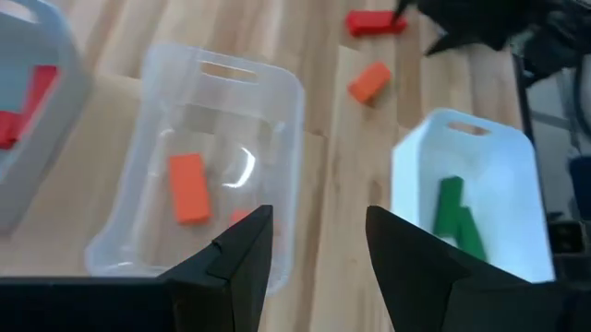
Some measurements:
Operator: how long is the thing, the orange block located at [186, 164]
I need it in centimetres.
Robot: ~6.3 cm
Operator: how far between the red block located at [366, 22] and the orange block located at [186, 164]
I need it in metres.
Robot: ~0.317 m
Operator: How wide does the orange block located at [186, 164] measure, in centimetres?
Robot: ~3.0 cm
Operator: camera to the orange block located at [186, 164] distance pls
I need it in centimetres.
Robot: ~27.5 cm
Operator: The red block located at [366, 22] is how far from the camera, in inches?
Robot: ~16.4 in
